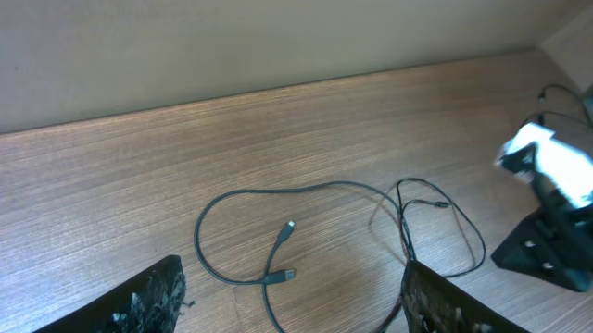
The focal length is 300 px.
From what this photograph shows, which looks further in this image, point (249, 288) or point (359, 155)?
point (359, 155)

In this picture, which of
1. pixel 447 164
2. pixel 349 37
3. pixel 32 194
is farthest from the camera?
pixel 447 164

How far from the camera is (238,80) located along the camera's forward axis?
484mm

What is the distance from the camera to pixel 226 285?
36.7 centimetres

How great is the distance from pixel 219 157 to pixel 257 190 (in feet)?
0.243

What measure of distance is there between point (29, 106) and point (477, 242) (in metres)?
0.670

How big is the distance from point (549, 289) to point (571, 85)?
1.913 feet

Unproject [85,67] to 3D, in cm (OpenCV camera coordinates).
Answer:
(-25.3, -12.1, 35.7)

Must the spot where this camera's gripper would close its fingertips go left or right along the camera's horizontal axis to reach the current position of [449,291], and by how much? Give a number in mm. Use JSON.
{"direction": "right", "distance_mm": 37}

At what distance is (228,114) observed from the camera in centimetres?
47.7

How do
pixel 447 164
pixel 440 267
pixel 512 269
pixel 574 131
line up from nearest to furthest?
pixel 512 269 < pixel 440 267 < pixel 447 164 < pixel 574 131

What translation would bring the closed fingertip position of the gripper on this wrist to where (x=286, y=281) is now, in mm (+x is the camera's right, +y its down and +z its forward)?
(-12, 113, 291)

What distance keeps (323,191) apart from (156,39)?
11.86 inches

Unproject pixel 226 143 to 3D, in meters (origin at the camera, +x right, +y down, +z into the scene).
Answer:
(-0.106, -0.036, 0.453)

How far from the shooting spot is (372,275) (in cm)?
41.7

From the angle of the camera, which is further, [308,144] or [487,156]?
[487,156]

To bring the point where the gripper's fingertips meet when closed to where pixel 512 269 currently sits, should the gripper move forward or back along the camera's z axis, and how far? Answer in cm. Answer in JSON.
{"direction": "forward", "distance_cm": 20.2}

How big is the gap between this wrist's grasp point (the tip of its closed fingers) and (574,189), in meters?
0.269

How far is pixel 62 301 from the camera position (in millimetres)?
322

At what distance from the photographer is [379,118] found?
551 millimetres

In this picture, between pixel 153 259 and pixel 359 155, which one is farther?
pixel 359 155

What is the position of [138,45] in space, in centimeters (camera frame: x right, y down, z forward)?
(-19.2, -14.8, 36.1)

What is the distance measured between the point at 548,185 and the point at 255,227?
0.318 m

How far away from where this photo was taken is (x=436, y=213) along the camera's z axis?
19.29 inches

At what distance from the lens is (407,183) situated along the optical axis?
502 mm

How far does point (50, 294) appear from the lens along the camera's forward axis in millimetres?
322

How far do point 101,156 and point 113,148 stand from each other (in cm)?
1.8
